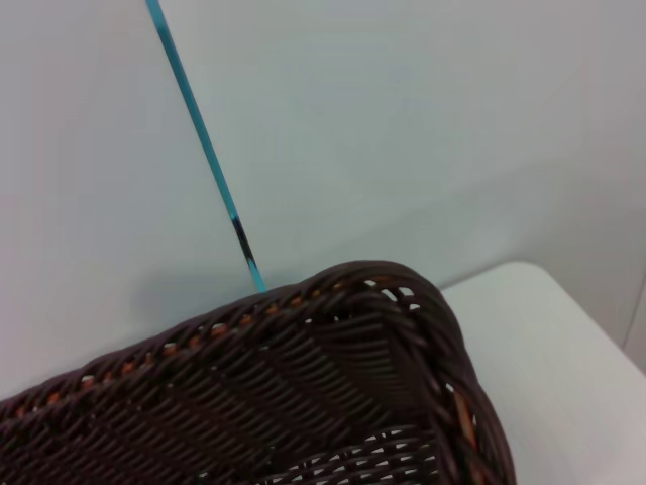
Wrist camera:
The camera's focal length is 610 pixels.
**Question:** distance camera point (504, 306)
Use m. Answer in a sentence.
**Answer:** It's roughly 0.492 meters from the lens.

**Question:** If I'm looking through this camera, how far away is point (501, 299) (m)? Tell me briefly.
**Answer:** Approximately 0.494 meters.

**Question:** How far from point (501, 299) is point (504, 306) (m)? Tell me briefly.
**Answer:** ~0.006 meters

